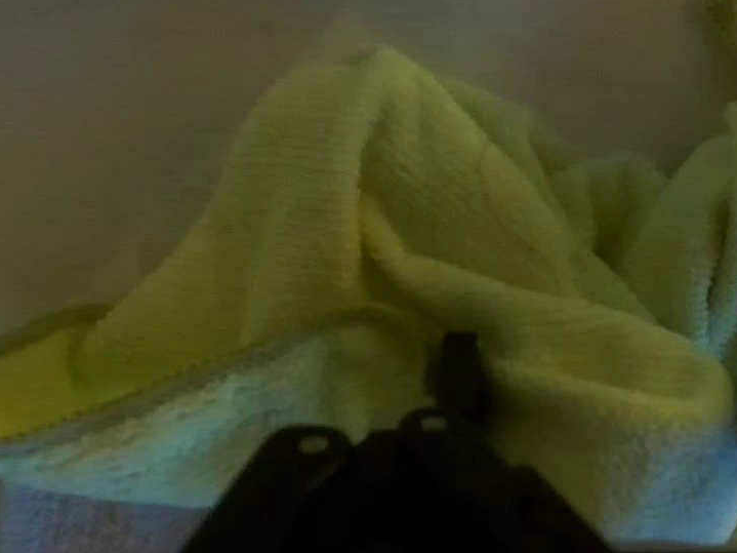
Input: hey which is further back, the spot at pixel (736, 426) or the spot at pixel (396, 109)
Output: spot at pixel (396, 109)
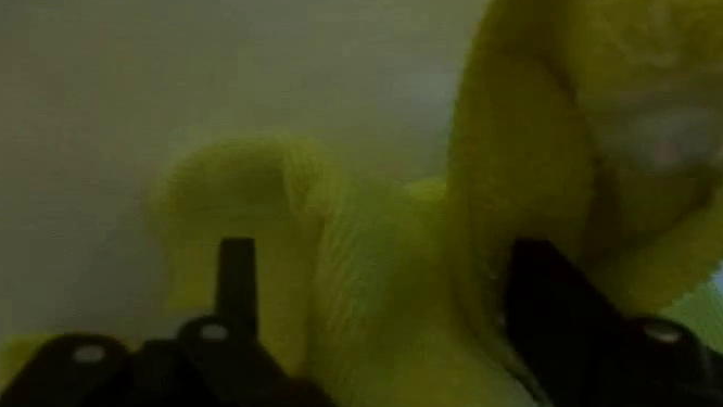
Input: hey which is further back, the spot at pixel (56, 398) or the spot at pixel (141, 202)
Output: spot at pixel (141, 202)
